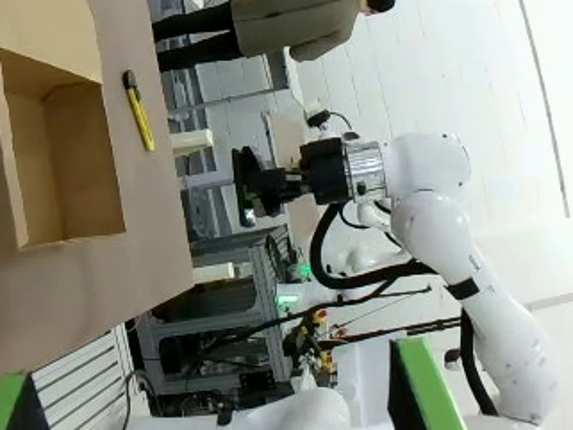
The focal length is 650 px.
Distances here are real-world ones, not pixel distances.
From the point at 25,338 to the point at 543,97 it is 393 cm.
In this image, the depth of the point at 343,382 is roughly 281 cm.
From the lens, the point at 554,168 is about 396 cm away.
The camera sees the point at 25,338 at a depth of 63 cm.
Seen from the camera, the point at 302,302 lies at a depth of 273 cm.
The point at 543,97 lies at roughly 393 cm from the camera.
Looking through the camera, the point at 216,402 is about 284 cm away.
